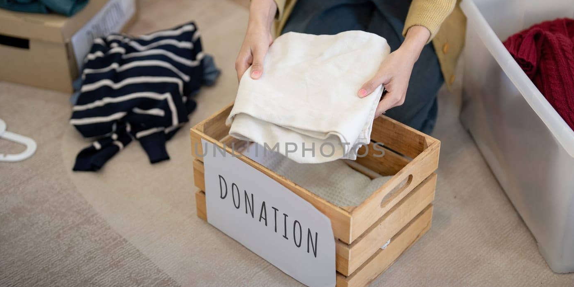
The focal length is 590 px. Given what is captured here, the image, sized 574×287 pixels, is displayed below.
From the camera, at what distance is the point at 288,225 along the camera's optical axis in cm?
97

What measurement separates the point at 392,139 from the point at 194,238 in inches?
16.5

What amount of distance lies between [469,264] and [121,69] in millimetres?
891

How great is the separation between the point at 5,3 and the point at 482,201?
117cm

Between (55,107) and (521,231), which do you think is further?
(55,107)

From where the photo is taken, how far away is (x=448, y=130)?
138 cm

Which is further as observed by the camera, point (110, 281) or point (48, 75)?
point (48, 75)

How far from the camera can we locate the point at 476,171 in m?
1.27

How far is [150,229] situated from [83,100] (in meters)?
0.40

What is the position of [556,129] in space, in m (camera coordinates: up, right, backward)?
(0.02, 0.43, -0.94)

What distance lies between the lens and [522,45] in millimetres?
1133

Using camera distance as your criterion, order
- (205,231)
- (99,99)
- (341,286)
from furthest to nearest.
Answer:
(99,99), (205,231), (341,286)

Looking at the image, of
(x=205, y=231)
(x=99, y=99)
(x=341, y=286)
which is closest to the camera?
(x=341, y=286)

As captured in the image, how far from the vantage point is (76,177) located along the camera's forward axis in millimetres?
1264

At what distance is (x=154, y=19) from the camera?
1784 millimetres

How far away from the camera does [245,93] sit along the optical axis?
95 cm

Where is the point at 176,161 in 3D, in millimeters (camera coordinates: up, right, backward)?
(-39, -244, -1310)

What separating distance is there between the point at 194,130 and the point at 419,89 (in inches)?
18.8

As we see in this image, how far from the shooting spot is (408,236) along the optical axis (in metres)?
1.06

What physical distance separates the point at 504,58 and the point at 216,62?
0.79m

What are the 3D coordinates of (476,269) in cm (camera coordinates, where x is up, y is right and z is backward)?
(-22, 34, -105)

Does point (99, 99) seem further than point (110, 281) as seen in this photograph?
Yes

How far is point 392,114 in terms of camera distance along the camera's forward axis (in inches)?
47.1
